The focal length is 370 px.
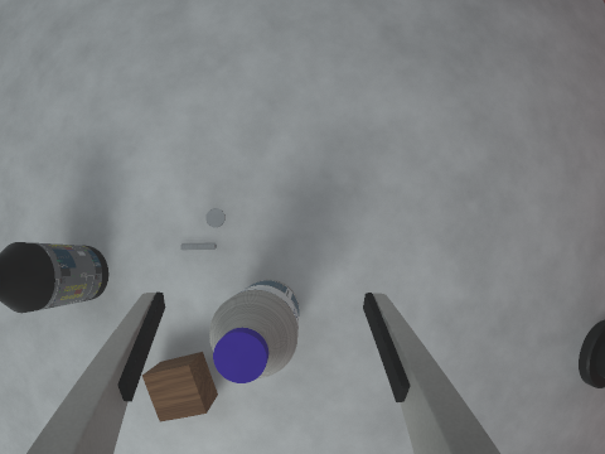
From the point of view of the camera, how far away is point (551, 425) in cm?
36.4

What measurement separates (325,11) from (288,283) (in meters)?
0.32

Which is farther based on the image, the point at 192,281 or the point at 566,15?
the point at 566,15

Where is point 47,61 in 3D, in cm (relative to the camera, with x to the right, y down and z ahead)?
(-35.2, -23.6, 39.7)

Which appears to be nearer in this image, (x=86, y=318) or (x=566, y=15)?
(x=86, y=318)

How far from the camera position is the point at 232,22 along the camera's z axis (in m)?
0.40

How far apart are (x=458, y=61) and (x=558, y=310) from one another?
1.066ft

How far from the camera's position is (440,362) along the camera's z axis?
1.217 feet

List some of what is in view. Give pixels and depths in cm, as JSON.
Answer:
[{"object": "coin", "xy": [216, 217], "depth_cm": 37.9}, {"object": "bottle", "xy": [261, 317], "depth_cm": 22.7}, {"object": "cube", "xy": [180, 387], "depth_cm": 31.8}]

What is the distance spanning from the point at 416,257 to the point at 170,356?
0.933 feet

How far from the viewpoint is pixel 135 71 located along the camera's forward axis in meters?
0.39

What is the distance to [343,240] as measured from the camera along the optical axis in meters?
0.38

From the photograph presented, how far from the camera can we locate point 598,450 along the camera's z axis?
359mm

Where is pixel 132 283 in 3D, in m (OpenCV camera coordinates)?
(-0.186, 0.062, 0.376)

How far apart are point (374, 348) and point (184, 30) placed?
0.43 meters

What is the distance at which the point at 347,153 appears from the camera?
38.6 centimetres

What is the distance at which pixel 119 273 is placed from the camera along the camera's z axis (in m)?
0.38
